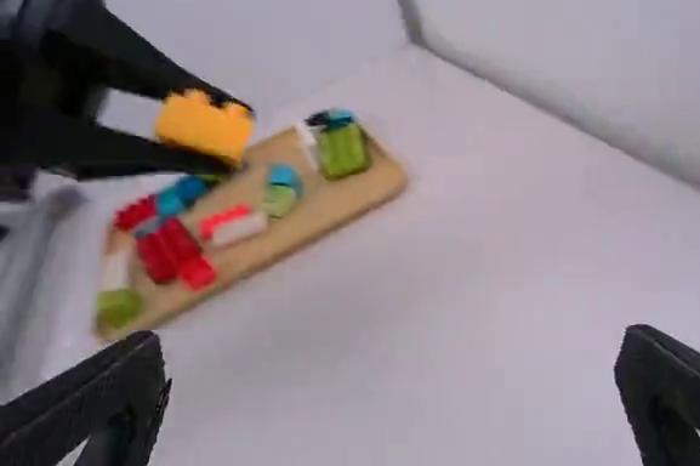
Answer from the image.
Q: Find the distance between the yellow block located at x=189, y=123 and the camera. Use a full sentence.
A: In camera coordinates, the yellow block located at x=189, y=123 has a depth of 17.4 cm.
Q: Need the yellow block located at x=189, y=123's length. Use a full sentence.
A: The true length of the yellow block located at x=189, y=123, not its pixel size, is 3.2 cm.
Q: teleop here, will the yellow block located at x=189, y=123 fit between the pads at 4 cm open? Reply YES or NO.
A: YES
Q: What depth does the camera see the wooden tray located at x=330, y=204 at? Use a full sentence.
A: The camera depth at the wooden tray located at x=330, y=204 is 56.2 cm.
